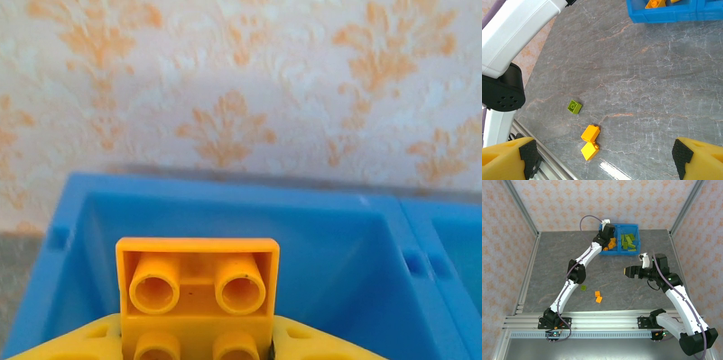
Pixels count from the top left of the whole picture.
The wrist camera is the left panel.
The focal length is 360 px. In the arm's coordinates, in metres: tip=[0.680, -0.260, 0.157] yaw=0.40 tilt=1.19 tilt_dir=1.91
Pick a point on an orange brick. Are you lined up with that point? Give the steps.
Orange brick: pixel (197, 300)
Going straight down, the gripper lands at: (197, 337)
Gap right in the image ≈ -0.004 m
Gap up in the image ≈ -0.004 m
Image right, in the arm's axes = (cos(yaw), sin(yaw)) = (cos(0.40), sin(0.40)) = (0.921, 0.389)
Image up, in the arm's axes = (-sin(yaw), cos(yaw)) = (-0.389, 0.921)
Move = gap right × image right + gap up × image up = -0.004 × (0.921, 0.389) + (-0.004) × (-0.389, 0.921) = (-0.002, -0.005) m
Goal = tip + move = (0.680, -0.260) + (-0.002, -0.005) = (0.678, -0.265) m
Distance to move = √((-0.002)² + (-0.005)²) = 0.005 m
Lined up (within 0.02 m)? 0.005 < 0.02, so yes
